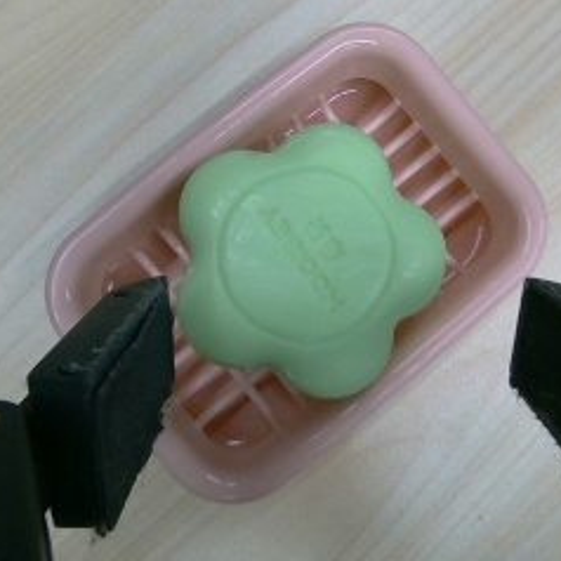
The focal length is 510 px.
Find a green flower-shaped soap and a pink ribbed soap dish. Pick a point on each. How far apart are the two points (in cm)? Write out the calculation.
Green flower-shaped soap: pixel (312, 255), depth ≈ 11.3 cm
Pink ribbed soap dish: pixel (496, 182), depth ≈ 13.8 cm
Offset in the image plane ≈ 5.5 cm
Depth offset = 13.8 - 11.3 = 2.5 cm
Total distance = sqrt(offset in the image plane^2 + depth offset^2) = sqrt(5.5^2 + 2.5^2) = 6.0 cm
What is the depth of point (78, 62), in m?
0.16
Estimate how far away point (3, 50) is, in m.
0.16
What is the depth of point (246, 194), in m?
0.11
